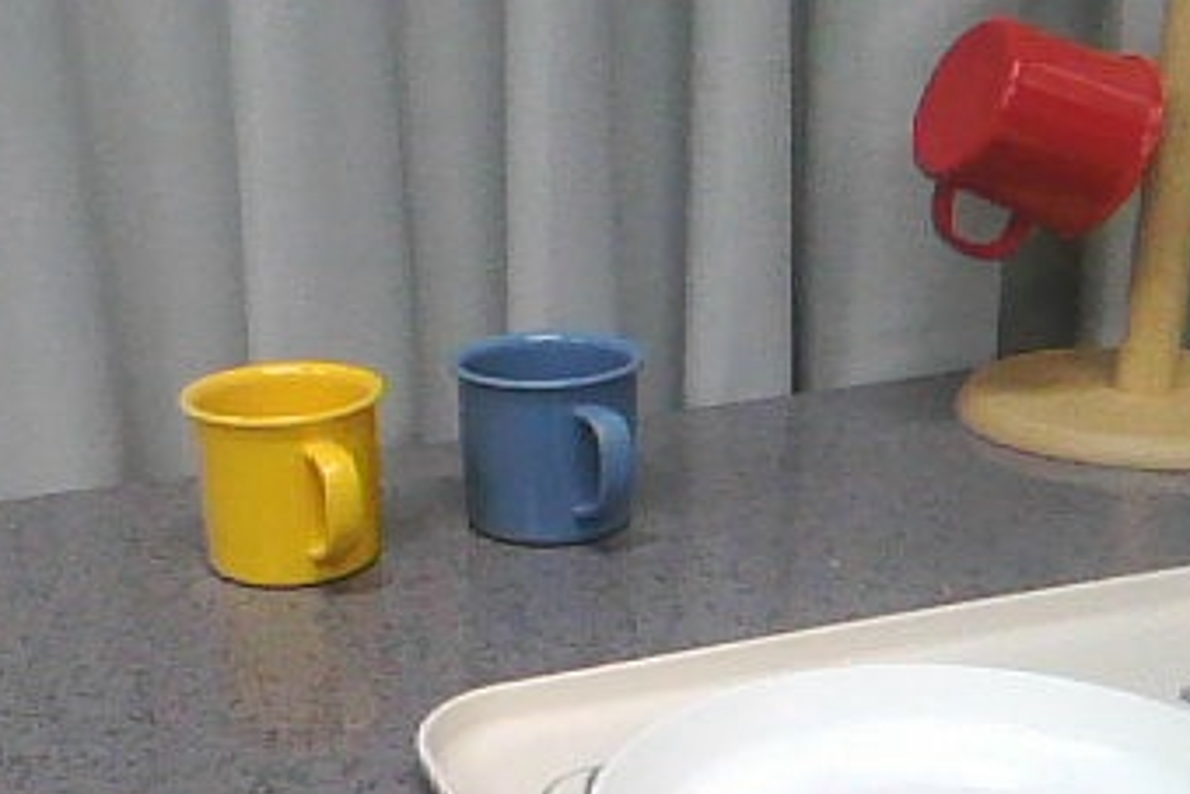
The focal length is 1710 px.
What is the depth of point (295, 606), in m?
0.62
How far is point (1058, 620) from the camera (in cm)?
56.5
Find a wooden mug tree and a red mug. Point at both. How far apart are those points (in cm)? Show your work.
Wooden mug tree: pixel (1146, 403), depth ~ 75.1 cm
Red mug: pixel (1037, 124), depth ~ 67.3 cm
Offset across the image ~ 12.6 cm
Depth offset = 75.1 - 67.3 = 7.8 cm
Straight-line distance = sqrt(offset across the image**2 + depth offset**2) = sqrt(12.6**2 + 7.8**2) = 14.8 cm
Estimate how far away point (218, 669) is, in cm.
57.5
